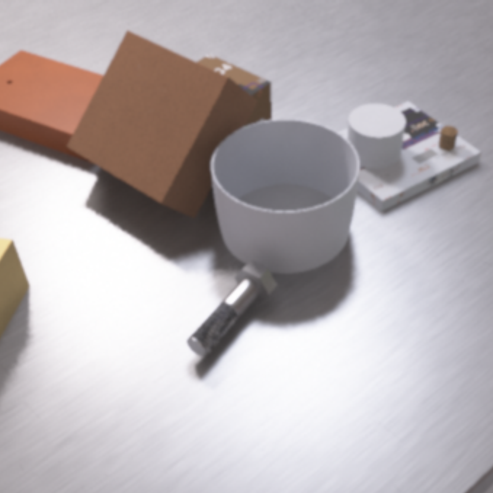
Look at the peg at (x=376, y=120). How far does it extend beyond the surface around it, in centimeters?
3.1 centimeters
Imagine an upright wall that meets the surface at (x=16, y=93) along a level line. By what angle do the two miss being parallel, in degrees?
90°
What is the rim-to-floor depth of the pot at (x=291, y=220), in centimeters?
6.0 centimeters
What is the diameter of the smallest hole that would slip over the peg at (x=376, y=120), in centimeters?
4.5 centimeters
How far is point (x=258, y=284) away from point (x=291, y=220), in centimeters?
4.9 centimeters
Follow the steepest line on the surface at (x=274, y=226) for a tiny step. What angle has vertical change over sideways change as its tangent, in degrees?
89°
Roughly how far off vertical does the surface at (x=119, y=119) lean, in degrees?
50°
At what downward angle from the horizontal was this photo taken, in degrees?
45°
